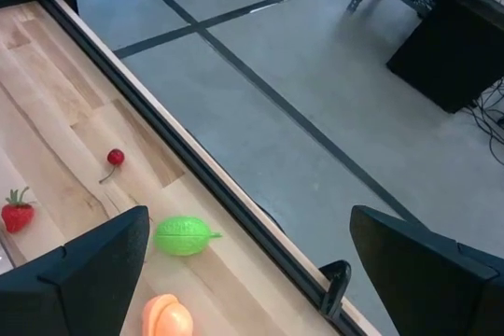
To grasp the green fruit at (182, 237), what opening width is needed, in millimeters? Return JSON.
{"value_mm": 45}

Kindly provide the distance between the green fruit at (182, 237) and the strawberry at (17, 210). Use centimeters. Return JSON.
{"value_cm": 19.1}

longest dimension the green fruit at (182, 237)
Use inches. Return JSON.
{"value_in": 3.3}

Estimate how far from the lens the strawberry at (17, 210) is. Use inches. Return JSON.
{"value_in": 13.6}

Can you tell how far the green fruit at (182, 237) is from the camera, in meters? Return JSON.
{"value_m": 0.361}

